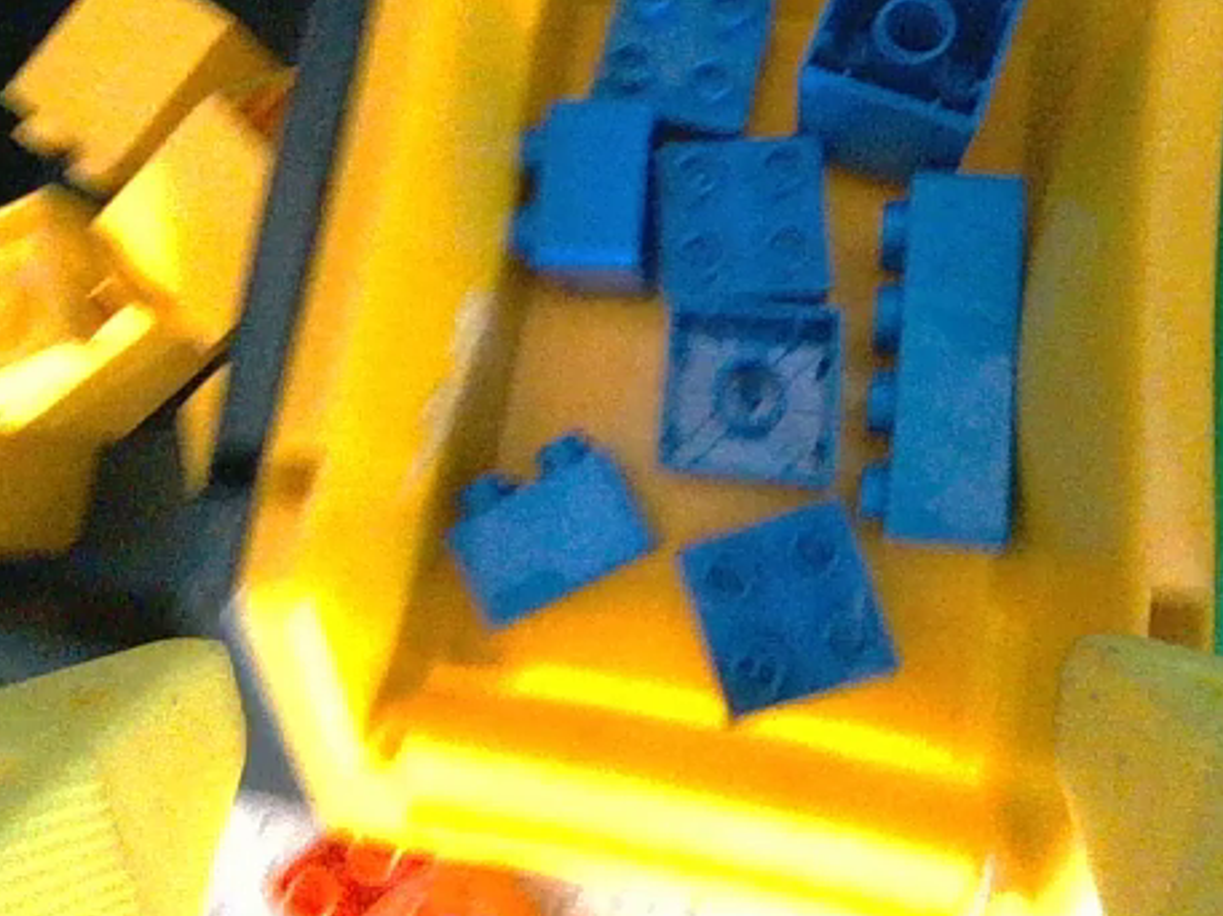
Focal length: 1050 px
Input: If a label said the yellow bin at <563, 745> is longer than the blue lego at <790, 614>, would the label be inaccurate?
Output: no
Input: Photographed from the same distance, which would take up more pixels in the image, the yellow bin at <563, 745> or the blue lego at <790, 614>?
Output: the yellow bin
